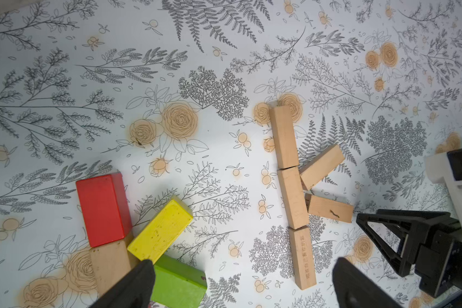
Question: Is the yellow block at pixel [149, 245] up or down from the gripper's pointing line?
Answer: It's down in the gripper's frame.

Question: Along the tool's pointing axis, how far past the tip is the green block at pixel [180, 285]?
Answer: That'd be 5.1 cm.

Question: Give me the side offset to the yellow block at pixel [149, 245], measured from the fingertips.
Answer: From here, 8.8 cm left.

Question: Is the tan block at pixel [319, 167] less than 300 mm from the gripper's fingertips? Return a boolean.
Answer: true

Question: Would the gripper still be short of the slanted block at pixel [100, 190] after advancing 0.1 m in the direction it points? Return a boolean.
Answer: false

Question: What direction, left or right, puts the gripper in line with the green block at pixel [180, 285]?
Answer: I'd say left.

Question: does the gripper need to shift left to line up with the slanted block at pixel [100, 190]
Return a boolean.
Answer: true

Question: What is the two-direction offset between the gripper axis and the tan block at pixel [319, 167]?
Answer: You'd move 10.8 cm right and 3.2 cm down.

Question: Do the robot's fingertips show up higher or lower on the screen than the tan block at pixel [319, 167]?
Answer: The robot's fingertips are lower in the picture.

